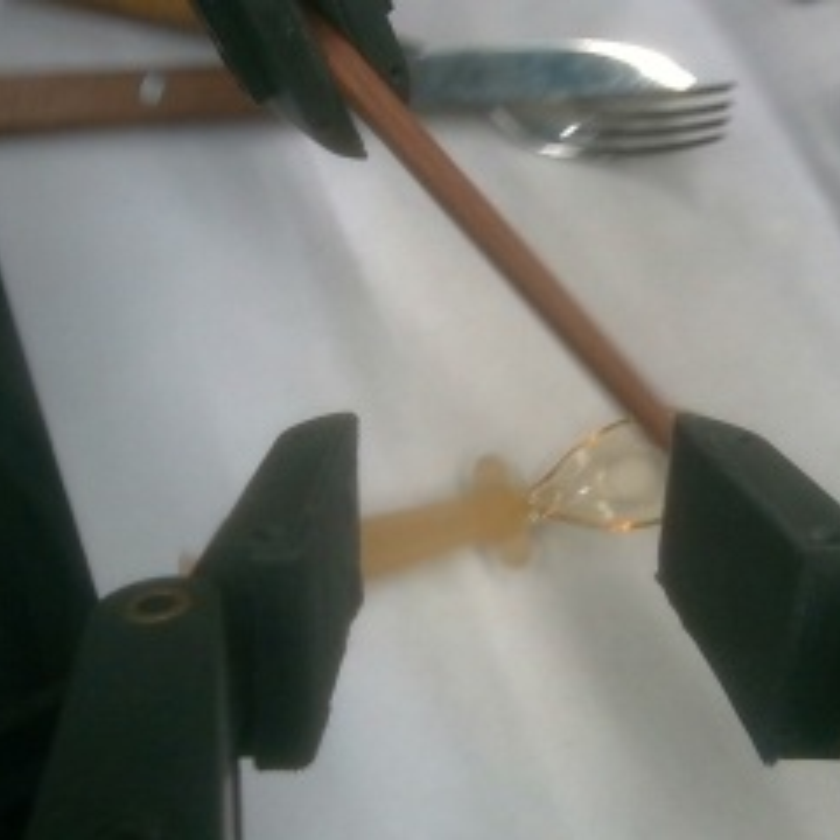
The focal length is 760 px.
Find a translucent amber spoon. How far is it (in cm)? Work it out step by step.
Location: (600, 491)
Opposite edges: (500, 460), (525, 559)
Size in the image = sqrt((525 - 500)^2 + (559 - 460)^2) = 102 px
True size ≈ 2.5 cm
Distance from the camera = focal length * true size / size in the image = 760 * 2.5 / 102 = 18.6 cm
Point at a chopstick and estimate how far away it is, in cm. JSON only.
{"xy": [369, 96], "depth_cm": 15.1}
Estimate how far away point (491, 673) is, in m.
0.183
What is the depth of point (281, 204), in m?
0.205
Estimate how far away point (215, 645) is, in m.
0.062
